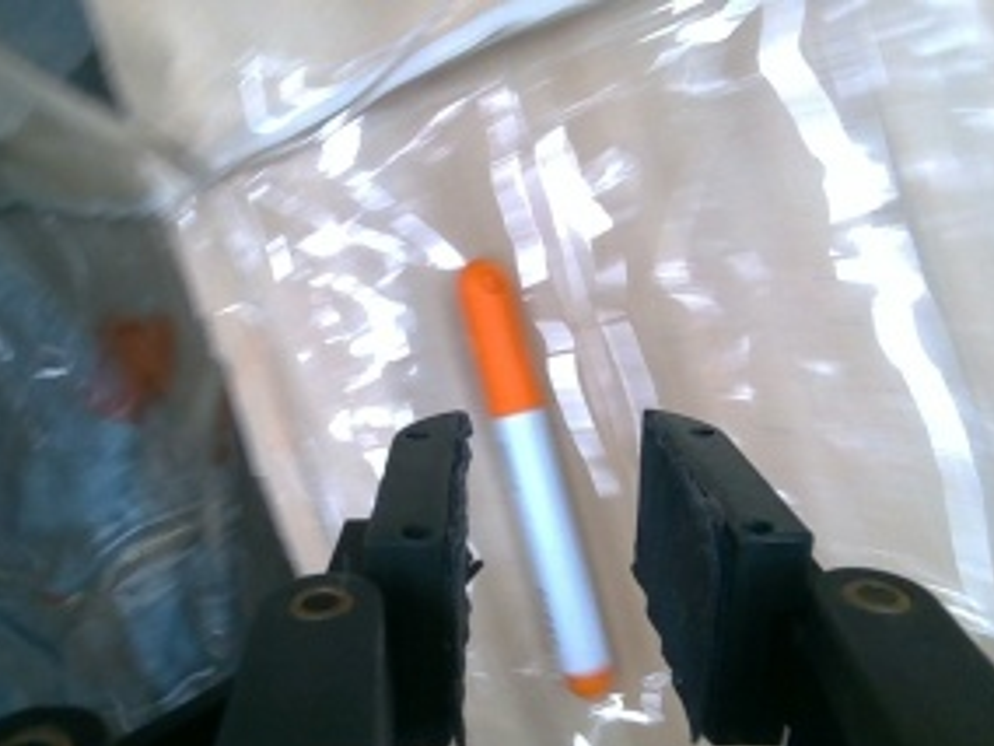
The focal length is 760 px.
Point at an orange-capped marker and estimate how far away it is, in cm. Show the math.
Location: (530, 474)
Endpoints: (478, 259), (589, 697)
Apparent size = √((589 − 478)² + (697 − 259)²) = 452 px
Real size ≈ 13.9 cm
Depth = focal length × real size / apparent size = 760 × 13.9 / 452 = 23.4 cm
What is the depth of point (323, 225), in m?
0.242
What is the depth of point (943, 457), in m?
0.228
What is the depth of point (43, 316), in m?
0.308
